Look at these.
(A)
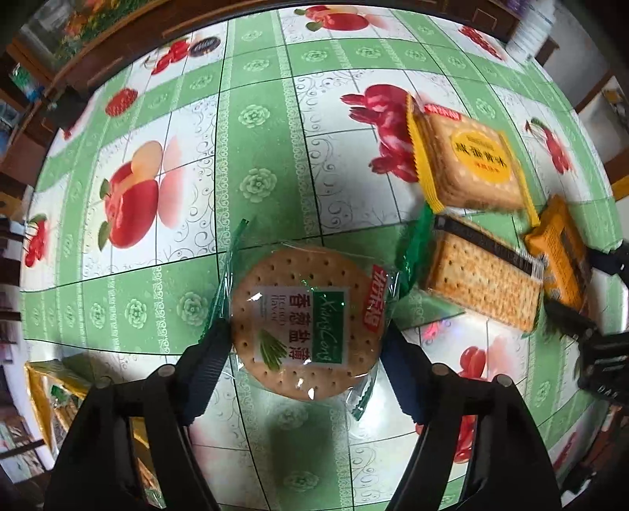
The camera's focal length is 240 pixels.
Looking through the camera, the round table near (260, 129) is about 5.5 inches away.
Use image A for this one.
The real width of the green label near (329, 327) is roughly 0.5 inches.
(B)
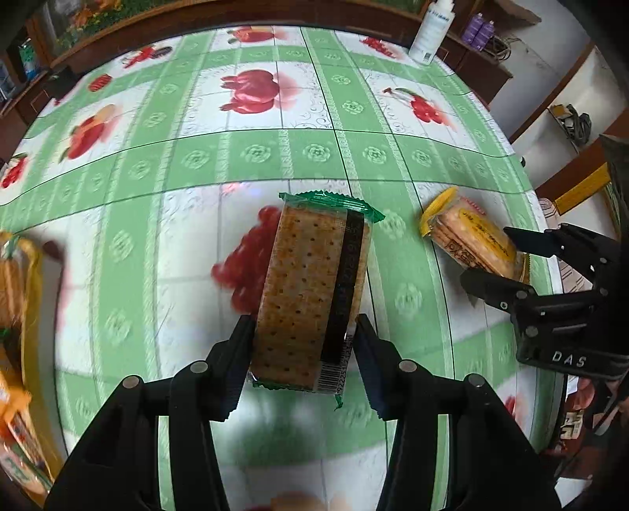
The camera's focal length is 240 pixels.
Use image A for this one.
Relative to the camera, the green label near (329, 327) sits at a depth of 3.8 inches.
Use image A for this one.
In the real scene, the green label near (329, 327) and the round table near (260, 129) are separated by 5.0 inches, point to point.
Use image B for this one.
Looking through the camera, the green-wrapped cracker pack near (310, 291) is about 4.1 inches away.
